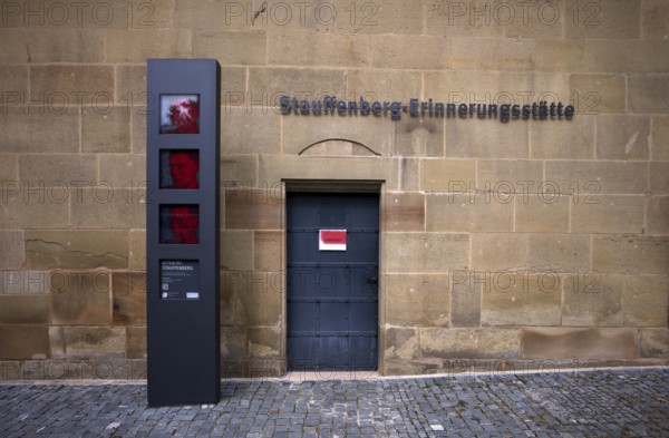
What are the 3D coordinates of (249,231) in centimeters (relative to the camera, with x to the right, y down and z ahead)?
(-107, 15, 521)

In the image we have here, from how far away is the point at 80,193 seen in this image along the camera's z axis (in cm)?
521

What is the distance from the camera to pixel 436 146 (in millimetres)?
5301

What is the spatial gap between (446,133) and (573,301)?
2.73m

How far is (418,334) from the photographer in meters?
5.33

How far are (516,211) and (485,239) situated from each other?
535 mm

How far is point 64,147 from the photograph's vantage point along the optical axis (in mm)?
5223

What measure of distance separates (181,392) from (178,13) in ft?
14.7

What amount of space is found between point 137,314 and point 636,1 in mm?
7507

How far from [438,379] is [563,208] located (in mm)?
2695

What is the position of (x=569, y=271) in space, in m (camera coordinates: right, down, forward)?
(3.03, 0.68, 5.39)

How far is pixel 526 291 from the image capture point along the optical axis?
5379mm

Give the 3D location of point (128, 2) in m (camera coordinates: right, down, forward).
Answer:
(-2.56, -2.70, 5.20)

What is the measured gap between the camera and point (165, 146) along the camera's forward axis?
4301mm

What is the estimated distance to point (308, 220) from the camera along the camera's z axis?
5.43 meters

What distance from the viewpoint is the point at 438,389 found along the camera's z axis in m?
4.88

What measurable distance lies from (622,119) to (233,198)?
508 cm

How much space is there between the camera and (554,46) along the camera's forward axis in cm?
534
